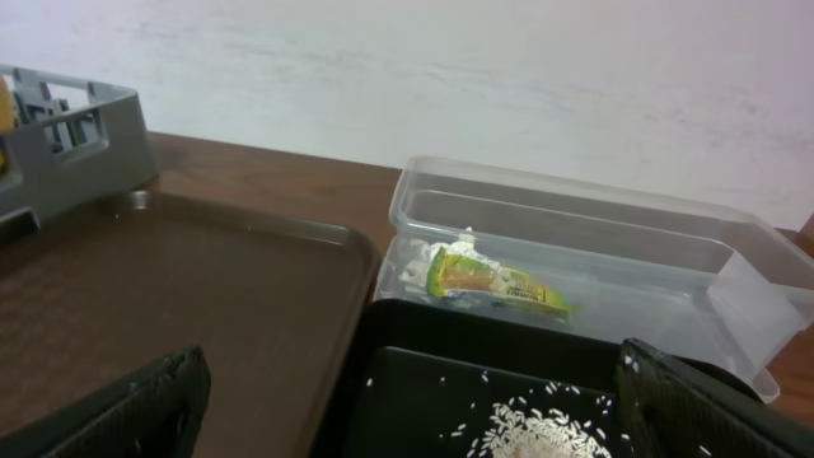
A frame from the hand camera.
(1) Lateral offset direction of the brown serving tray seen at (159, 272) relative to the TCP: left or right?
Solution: left
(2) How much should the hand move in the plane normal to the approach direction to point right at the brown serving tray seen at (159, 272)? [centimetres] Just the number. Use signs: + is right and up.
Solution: [-21.1, -11.1]
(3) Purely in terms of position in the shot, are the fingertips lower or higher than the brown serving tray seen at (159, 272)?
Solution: lower
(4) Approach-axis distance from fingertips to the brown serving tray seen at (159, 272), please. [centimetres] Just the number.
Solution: 23.2
